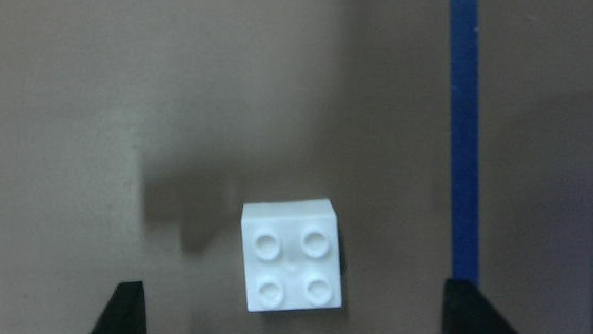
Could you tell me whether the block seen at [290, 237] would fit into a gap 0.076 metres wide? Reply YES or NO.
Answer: YES
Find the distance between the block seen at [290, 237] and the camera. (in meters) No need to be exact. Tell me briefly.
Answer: 0.16 metres from the camera.
